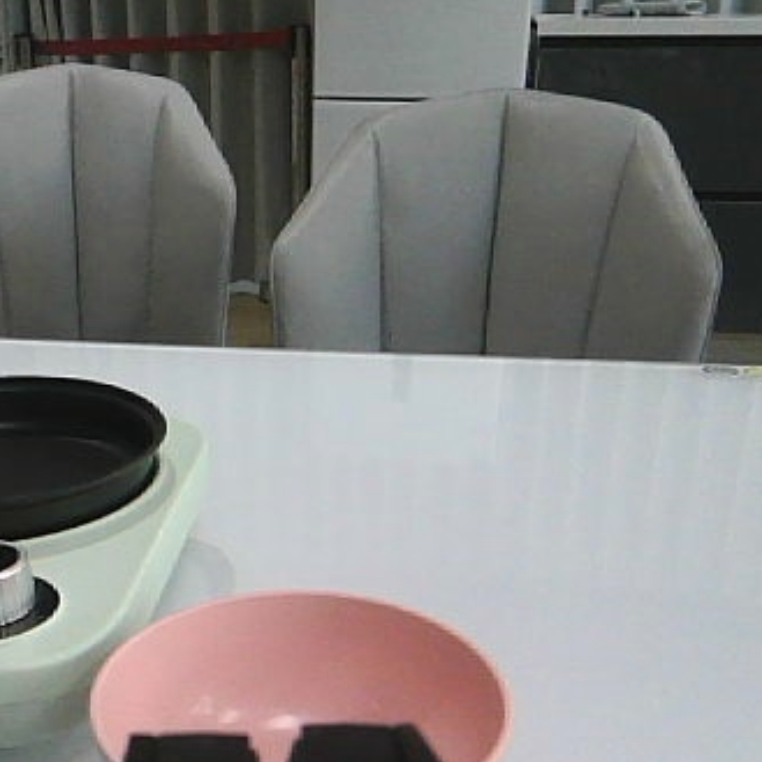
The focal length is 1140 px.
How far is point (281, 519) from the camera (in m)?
0.618
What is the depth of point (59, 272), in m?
1.822
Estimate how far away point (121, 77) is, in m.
1.787
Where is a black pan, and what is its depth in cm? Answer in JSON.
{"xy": [1, 457], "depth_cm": 55.8}
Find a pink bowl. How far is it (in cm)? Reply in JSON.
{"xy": [258, 665], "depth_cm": 41.4}
